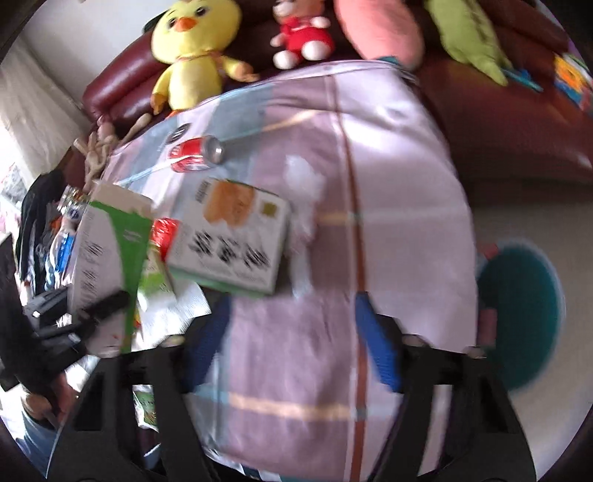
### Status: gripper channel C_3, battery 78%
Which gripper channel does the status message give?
C_3

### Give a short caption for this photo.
Robot grippers at a cluttered, cloth-covered table

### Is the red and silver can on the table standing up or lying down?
The can is lying on its side.

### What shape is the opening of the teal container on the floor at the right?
Round or oval

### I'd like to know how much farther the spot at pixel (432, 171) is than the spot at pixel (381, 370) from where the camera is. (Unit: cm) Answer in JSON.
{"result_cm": 15.3}

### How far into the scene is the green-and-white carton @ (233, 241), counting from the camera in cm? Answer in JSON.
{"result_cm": 19.6}

